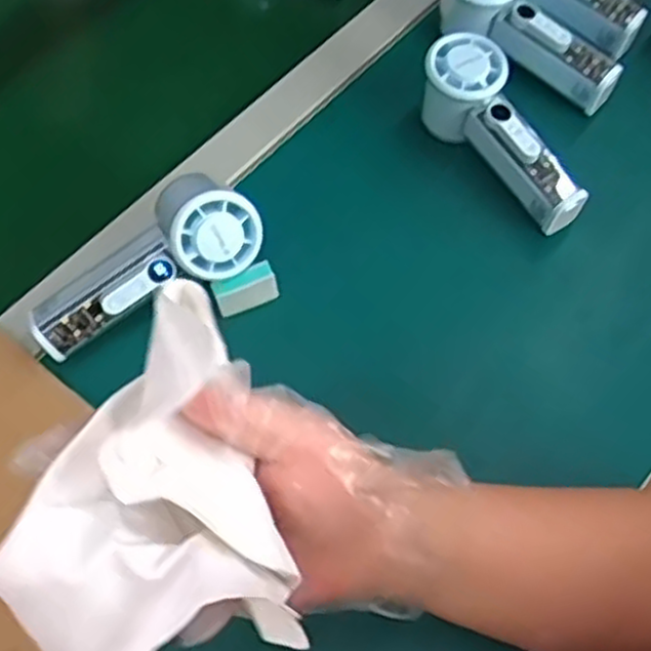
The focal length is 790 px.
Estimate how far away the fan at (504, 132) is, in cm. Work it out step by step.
Endpoints: (436, 40), (552, 235)
Real span ≈ 16.5 cm
Span in pixels = √((552 − 436)² + (235 − 40)²) = 227 px
Depth = focal length × real span ÷ span in pixels = 790 × 16.5 ÷ 227 = 57.4 cm
